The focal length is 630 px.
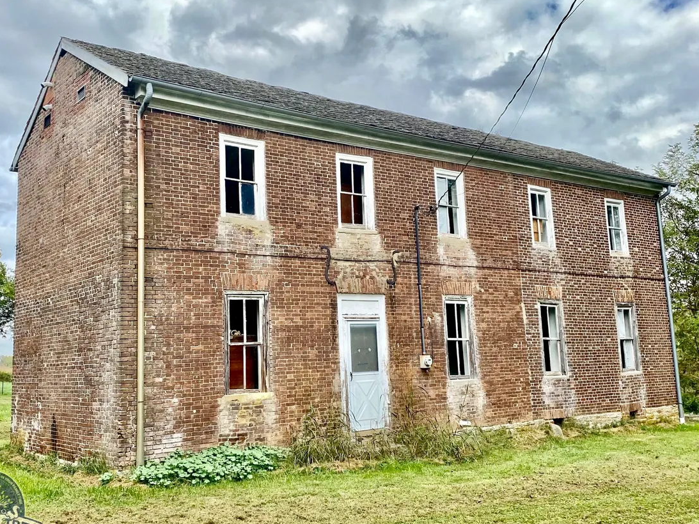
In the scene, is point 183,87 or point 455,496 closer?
point 455,496

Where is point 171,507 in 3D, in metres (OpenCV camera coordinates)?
(-2.20, 3.03, 7.76)

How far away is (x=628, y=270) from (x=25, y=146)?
14925 millimetres

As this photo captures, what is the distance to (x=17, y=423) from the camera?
41.3ft

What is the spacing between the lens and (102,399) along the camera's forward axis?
9.87 meters

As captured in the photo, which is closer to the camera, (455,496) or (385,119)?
(455,496)

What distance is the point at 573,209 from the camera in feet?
52.3

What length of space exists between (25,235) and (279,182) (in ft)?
18.9

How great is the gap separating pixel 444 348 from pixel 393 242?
2419 mm

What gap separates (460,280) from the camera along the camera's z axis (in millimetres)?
13603

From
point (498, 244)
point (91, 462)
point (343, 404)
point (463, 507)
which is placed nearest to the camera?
point (463, 507)

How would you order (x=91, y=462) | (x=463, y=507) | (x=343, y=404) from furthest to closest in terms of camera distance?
(x=343, y=404), (x=91, y=462), (x=463, y=507)

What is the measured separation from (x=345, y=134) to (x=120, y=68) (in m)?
4.28

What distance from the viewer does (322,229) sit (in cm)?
1201

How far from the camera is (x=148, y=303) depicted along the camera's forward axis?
992 cm

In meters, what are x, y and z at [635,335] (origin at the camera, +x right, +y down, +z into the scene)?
(7.35, 1.89, 16.35)

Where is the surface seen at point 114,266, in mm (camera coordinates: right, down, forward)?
(-3695, 66, 9953)

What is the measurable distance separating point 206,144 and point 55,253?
12.2ft

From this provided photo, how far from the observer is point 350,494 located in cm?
829

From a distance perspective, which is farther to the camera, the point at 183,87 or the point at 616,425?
the point at 616,425

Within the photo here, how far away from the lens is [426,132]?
14.4m

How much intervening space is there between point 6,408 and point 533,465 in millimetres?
19897

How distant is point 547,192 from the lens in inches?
614
